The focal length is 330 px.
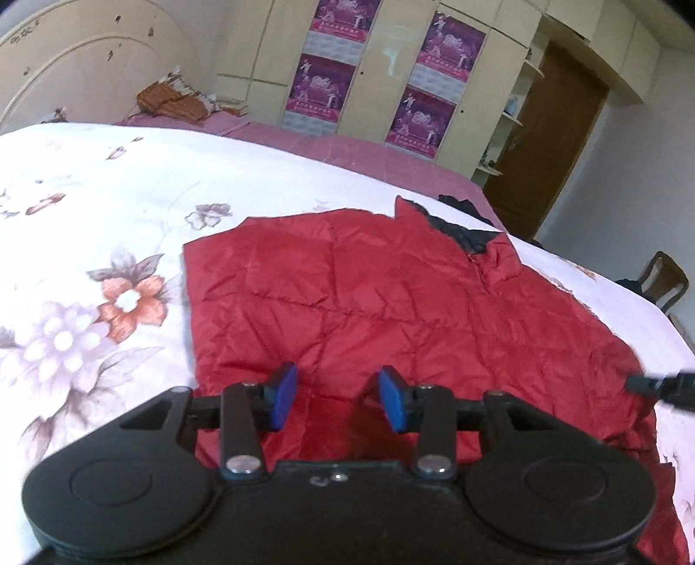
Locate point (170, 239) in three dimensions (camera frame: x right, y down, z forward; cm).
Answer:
(-12.7, -4.4, 21.3)

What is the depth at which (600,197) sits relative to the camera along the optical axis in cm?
214.6

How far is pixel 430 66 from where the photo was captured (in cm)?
179.4

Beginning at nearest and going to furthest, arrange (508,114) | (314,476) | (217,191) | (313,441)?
(314,476)
(313,441)
(217,191)
(508,114)

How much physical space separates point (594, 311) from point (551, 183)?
9.657 ft

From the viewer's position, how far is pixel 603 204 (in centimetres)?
211.1

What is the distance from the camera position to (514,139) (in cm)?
235.6

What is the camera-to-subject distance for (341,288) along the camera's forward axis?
0.622 feet

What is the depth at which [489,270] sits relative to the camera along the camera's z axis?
32.5cm

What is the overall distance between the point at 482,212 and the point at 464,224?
1.160 metres

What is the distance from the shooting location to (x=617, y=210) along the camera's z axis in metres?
1.945

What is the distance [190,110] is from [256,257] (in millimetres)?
1634

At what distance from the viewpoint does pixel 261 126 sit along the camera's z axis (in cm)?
161.2

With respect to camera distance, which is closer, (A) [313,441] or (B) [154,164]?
(A) [313,441]

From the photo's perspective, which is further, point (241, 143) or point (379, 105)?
point (379, 105)

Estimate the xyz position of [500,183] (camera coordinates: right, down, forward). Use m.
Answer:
(1.450, -1.077, 2.633)

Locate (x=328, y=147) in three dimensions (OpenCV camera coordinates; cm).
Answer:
(-7.5, -74.9, 148.7)

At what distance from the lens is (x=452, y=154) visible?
2.198m

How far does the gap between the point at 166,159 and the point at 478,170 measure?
2.792 meters

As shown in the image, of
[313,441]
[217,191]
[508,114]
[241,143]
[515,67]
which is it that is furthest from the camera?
[508,114]

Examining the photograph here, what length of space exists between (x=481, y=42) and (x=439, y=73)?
0.425m

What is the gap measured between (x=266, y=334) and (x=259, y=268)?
4.5cm

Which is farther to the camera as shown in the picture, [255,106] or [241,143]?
[255,106]
